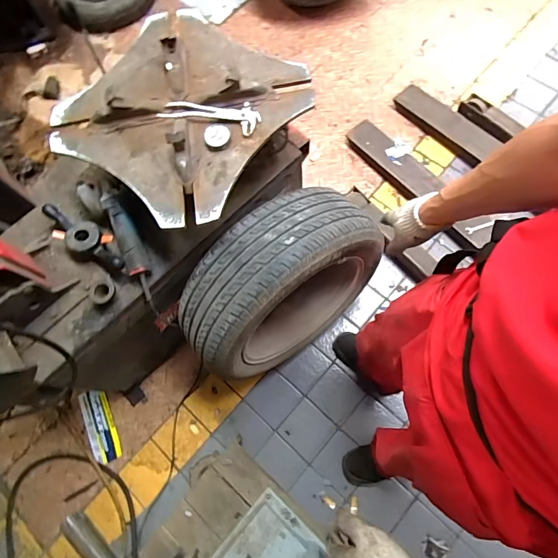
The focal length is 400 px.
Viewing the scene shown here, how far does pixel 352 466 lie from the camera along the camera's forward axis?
129.5 centimetres

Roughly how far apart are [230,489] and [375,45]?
1955mm

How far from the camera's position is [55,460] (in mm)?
1369

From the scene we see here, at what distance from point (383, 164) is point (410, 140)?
0.640ft

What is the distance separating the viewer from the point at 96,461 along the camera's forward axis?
1.361 meters

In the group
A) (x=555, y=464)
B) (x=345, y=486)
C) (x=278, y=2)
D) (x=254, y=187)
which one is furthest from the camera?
(x=278, y=2)

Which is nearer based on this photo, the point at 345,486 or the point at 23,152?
the point at 345,486

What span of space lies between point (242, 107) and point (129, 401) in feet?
3.526

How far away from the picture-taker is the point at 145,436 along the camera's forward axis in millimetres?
1386

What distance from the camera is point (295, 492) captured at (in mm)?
1268

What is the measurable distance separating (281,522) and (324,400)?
15.64 inches

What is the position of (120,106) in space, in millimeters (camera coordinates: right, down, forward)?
(-364, -396, 910)

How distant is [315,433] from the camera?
136.3cm

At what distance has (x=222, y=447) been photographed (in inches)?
53.49

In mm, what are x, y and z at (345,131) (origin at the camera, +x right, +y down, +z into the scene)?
(293, -645, 1736)

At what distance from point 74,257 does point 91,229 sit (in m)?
0.089

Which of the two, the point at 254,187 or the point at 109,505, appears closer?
the point at 254,187

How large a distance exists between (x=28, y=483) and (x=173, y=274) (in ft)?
3.171

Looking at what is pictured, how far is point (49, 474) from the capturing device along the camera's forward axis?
135.7cm

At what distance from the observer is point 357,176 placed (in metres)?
1.664

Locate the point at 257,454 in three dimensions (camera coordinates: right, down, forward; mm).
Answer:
(-71, 592, 1335)

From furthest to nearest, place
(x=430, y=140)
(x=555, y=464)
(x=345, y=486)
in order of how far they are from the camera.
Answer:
(x=430, y=140), (x=345, y=486), (x=555, y=464)
